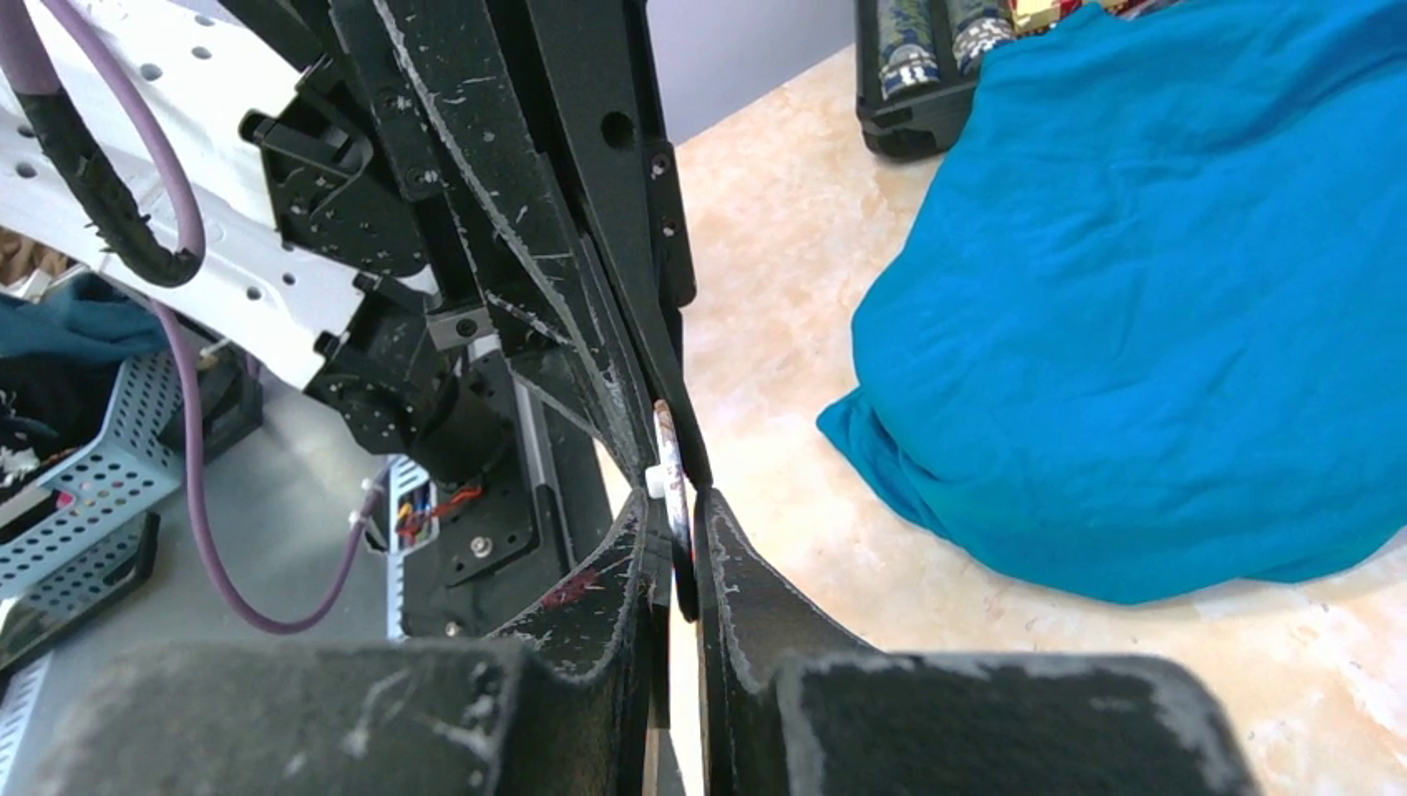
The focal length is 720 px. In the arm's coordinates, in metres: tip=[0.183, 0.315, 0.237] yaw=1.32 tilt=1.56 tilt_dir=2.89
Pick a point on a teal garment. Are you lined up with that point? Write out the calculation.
Teal garment: pixel (1125, 407)
Going straight down, the gripper lands at: (684, 501)
Offset right in the image ≈ 0.139 m
Offset up in the image ≈ 0.127 m
Image right, in the arm's axes = (cos(yaw), sin(yaw)) = (cos(1.32), sin(1.32)) = (0.248, 0.969)
Image up, in the arm's axes = (-sin(yaw), cos(yaw)) = (-0.969, 0.248)
Move = offset right × image right + offset up × image up = 0.139 × (0.248, 0.969) + 0.127 × (-0.969, 0.248) = (-0.089, 0.166) m
New position = tip + move = (0.183, 0.315) + (-0.089, 0.166) = (0.094, 0.481) m
Length of the move = √((-0.089)² + 0.166²) = 0.188 m
Lined up (within 0.02 m)? 0.188 ≥ 0.02, so no
